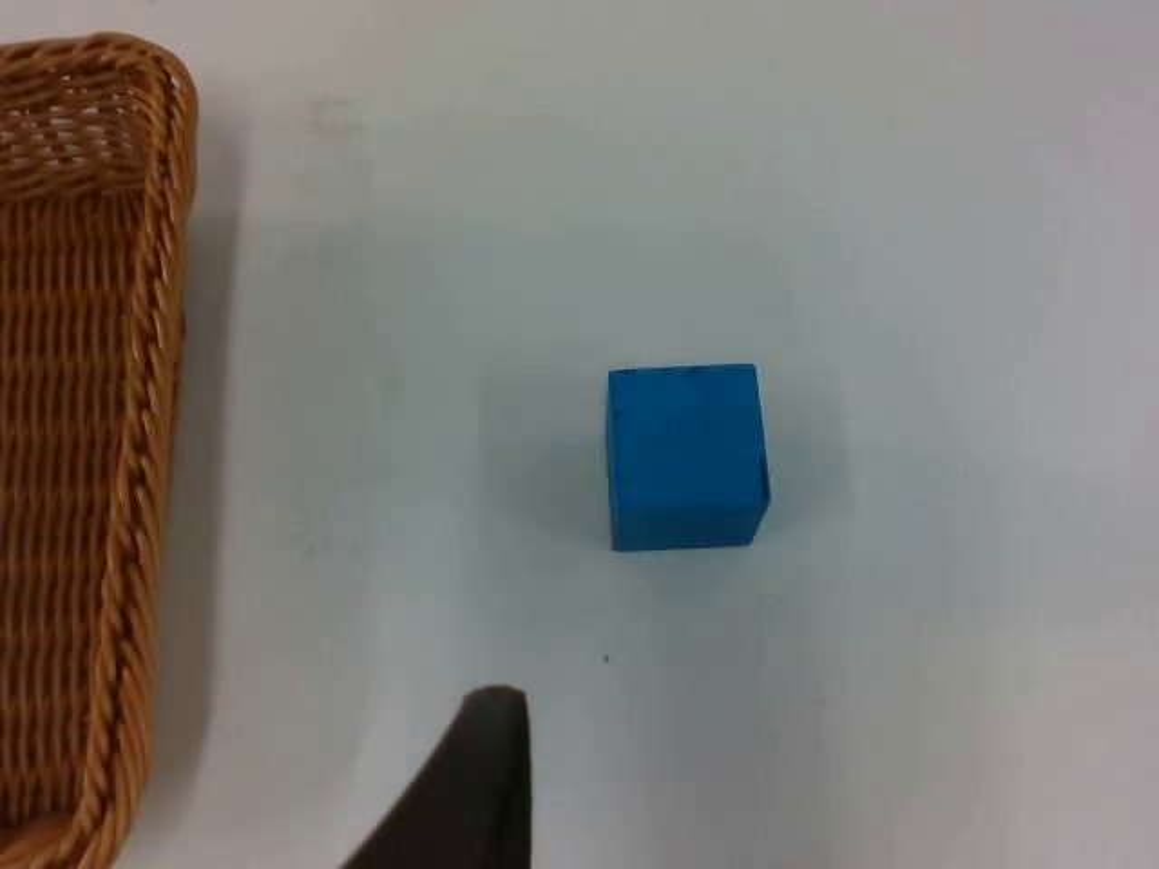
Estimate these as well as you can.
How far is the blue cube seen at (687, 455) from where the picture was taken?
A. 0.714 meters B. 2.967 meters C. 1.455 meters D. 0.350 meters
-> D.
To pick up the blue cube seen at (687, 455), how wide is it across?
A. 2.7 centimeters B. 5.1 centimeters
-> B.
